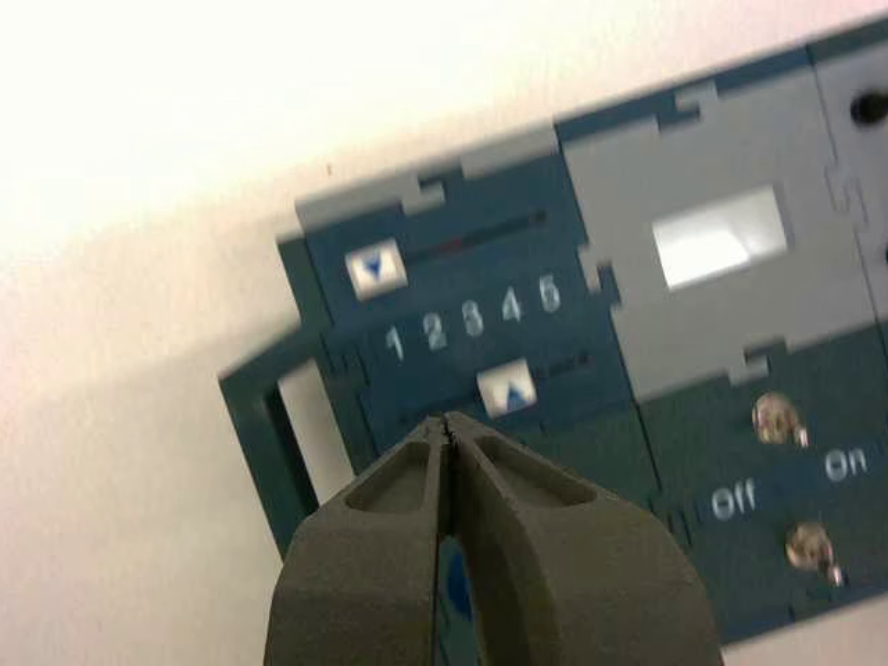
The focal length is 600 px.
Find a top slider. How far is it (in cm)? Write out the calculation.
Pixel: (376, 269)
Endpoints: (350, 278), (402, 261)
Size in the image = √((402 - 350)² + (278 - 261)²) = 55 px
Real size ≈ 2.0 cm
Depth = focal length · real size / size in the image = 600 · 2.0 / 55 = 21.8 cm
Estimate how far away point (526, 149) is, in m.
0.222
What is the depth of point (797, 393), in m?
0.233
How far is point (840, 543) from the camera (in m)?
0.238
